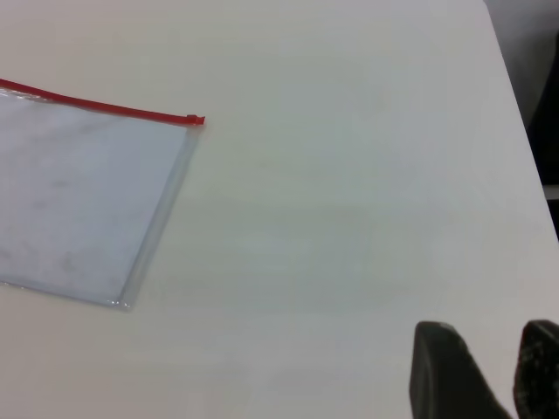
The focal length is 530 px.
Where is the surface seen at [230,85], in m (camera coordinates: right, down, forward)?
(-0.055, -0.158, 0.652)

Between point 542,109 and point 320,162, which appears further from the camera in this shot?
point 542,109

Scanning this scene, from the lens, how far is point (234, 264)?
0.521m

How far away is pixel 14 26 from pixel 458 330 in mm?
659

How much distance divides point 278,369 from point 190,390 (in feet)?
0.252

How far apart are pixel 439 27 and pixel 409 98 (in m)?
0.141

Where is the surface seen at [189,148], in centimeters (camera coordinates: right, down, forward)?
(-9.6, -7.4, 59.8)

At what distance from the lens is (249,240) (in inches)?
21.08

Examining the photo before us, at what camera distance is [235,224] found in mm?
545

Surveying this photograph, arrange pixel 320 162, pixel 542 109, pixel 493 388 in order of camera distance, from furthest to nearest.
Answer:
pixel 542 109
pixel 320 162
pixel 493 388

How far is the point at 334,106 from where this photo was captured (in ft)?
2.078

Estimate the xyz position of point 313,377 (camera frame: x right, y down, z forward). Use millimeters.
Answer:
(33, 142, 464)

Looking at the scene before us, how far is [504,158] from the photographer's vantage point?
1.948 ft

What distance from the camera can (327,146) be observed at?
0.601 meters

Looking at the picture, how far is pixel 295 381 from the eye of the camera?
462mm

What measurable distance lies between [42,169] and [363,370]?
39.3cm

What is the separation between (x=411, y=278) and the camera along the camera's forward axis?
51.5 centimetres

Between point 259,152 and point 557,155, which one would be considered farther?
point 557,155

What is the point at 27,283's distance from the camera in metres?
0.508

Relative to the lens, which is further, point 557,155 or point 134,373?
point 557,155

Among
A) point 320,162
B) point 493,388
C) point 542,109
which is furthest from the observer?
point 542,109

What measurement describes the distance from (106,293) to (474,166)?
16.03 inches
